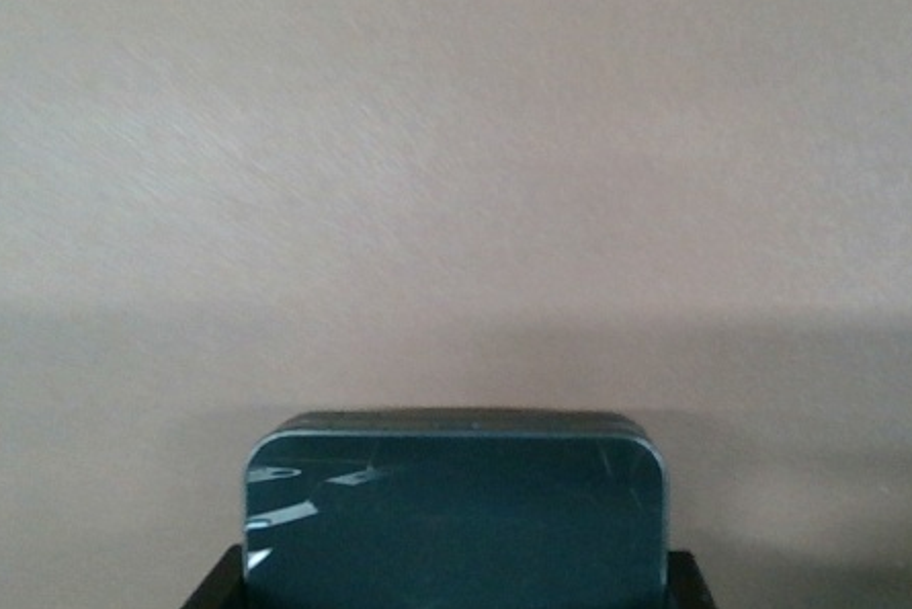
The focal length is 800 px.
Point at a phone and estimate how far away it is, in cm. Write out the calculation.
Pixel: (458, 564)
Edges: (246, 595), (662, 595)
Size in pixels = 662 - 246 = 416 px
True size ≈ 7.1 cm
Distance from the camera = focal length × true size / size in pixels = 800 × 7.1 / 416 = 13.7 cm
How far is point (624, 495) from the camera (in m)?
0.13
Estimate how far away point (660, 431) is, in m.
0.17
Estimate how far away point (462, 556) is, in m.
0.13
